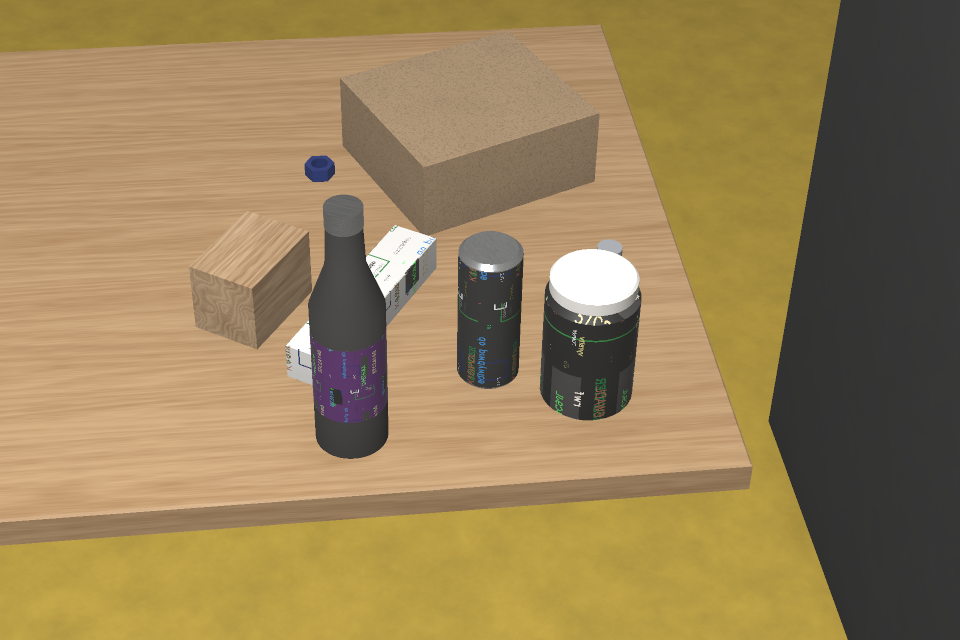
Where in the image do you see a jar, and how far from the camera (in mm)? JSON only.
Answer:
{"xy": [590, 334], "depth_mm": 1375}

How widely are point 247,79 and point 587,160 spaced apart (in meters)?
0.40

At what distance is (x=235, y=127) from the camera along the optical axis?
1.77 metres

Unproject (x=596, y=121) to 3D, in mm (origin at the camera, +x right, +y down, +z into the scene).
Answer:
(112, -190, 1659)

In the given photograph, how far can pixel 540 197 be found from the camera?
1680 millimetres

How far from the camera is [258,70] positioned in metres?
1.85

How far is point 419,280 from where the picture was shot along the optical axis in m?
1.57

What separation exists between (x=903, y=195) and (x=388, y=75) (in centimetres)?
55.6

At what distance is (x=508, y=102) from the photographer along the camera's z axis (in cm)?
166.5

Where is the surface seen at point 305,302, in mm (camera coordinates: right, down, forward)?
(-157, -16, 1555)

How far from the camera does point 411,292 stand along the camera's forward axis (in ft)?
5.11

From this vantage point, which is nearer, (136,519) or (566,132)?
(136,519)

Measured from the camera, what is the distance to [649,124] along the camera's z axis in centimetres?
295.7

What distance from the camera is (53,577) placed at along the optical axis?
2151 millimetres

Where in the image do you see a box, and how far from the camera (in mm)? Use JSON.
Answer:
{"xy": [468, 131], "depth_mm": 1625}

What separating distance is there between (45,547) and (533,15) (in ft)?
4.91

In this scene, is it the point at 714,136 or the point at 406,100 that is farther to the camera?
the point at 714,136

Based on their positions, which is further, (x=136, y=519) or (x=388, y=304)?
(x=388, y=304)

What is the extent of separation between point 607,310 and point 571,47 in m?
0.61
